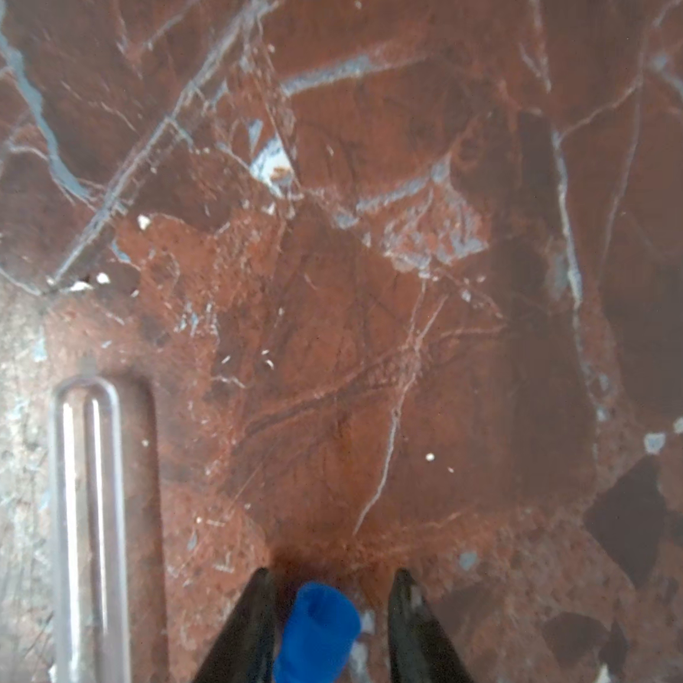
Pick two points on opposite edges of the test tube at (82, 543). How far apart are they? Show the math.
Physical span ~ 1.7 cm
Endpoints: (52, 544), (124, 542)
Span in pixels = sqrt((124 - 52)**2 + (544 - 542)**2) = 72 px
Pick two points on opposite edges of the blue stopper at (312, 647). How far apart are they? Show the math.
Physical span ~ 1.5 cm
Endpoints: (283, 636), (346, 660)
Span in pixels = sqrt((346 - 283)**2 + (660 - 636)**2) = 67 px
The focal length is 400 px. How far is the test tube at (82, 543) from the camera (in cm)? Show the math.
Distance from the camera = focal length * physical span / span in pixels = 400 * 1.7 / 72 = 9.4 cm
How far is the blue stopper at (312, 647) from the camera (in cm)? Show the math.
Distance from the camera = focal length * physical span / span in pixels = 400 * 1.5 / 67 = 9.0 cm
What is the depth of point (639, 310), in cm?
10.6
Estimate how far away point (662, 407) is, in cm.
10.7
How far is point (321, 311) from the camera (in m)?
0.098
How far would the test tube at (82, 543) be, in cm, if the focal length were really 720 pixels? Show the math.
Distance from the camera = focal length * physical span / span in pixels = 720 * 1.7 / 72 = 17.0 cm
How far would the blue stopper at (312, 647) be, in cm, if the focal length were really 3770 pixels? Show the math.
Distance from the camera = focal length * physical span / span in pixels = 3770 * 1.5 / 67 = 84.4 cm
